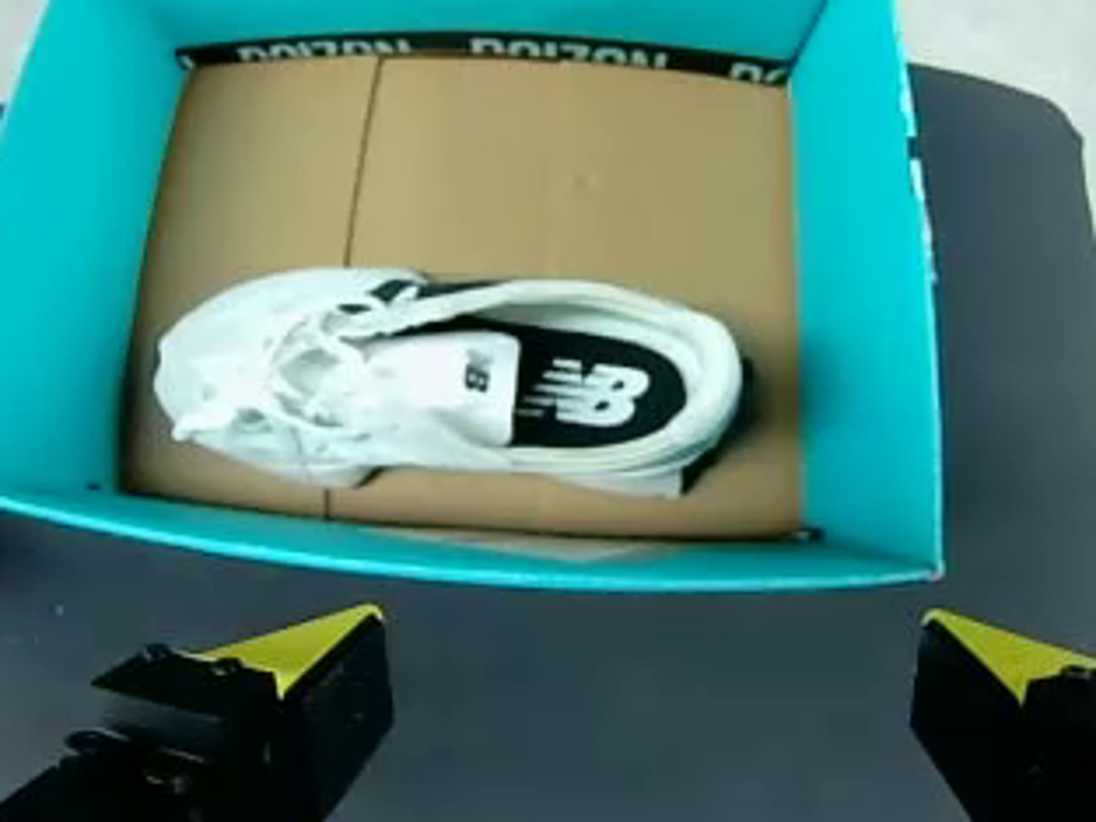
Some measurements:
The span of the shoe @ 327,376 from edge to edge is 0.078 m.
Between the shoebox @ 639,89 and the shoe @ 327,376, the object deeper in the scene is the shoebox.
